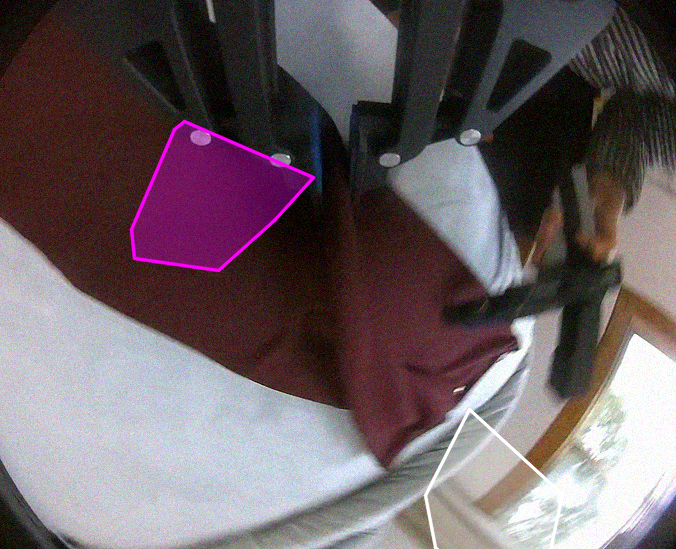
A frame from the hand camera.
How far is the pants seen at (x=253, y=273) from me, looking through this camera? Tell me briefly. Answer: The pants seen at (x=253, y=273) sit 174 millimeters from the camera.
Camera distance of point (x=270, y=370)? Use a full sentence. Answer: From the viewpoint of this photo, point (x=270, y=370) is 208 millimeters away.
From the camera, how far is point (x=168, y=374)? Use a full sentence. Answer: Seen from the camera, point (x=168, y=374) lies at a depth of 164 millimeters.
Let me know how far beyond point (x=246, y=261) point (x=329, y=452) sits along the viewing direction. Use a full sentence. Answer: How much farther point (x=329, y=452) is than point (x=246, y=261) from the camera: 163 millimeters.
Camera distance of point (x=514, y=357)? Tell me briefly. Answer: Point (x=514, y=357) lies at roughly 587 millimeters from the camera.
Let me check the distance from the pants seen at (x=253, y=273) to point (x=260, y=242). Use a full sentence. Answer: The estimated distance from point (x=260, y=242) to the pants seen at (x=253, y=273) is 23 millimeters.
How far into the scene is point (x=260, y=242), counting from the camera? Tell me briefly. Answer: The z-distance from the camera to point (x=260, y=242) is 169 millimeters.
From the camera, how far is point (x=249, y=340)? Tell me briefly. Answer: Judging by eye, point (x=249, y=340) is 190 millimeters from the camera.
